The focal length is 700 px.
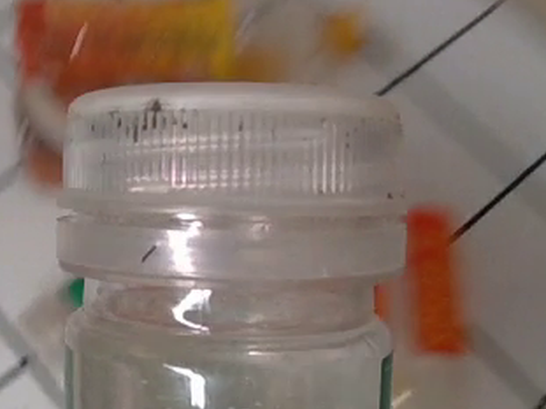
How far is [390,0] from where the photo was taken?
509 mm

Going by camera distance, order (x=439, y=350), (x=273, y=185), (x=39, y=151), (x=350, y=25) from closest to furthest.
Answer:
(x=273, y=185), (x=439, y=350), (x=39, y=151), (x=350, y=25)

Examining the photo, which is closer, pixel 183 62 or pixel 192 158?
pixel 192 158

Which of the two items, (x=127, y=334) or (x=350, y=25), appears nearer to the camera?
(x=127, y=334)

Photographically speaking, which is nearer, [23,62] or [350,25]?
[23,62]

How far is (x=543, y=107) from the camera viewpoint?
485mm

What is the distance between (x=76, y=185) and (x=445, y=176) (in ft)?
1.288

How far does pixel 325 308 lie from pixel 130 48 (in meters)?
0.349

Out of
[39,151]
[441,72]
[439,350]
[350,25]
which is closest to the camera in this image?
[439,350]

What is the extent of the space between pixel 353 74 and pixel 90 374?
417 millimetres

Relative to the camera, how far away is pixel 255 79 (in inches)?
16.84

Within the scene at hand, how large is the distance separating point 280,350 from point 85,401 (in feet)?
0.082

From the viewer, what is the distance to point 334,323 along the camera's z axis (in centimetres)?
7.5

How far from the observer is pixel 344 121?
7.3 centimetres

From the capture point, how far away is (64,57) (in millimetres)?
388

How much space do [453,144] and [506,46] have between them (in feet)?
0.304

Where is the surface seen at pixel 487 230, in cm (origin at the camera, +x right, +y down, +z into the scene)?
(12.9, 1.7, 43.7)

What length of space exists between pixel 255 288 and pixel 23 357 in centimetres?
32.5

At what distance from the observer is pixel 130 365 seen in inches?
2.97

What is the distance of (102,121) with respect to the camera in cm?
7.8

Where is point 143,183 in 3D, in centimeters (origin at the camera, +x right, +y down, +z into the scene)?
(-1.4, -0.2, 7.4)

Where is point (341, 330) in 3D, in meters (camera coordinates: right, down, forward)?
(0.007, 0.014, 0.075)

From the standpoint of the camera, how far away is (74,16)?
0.390m
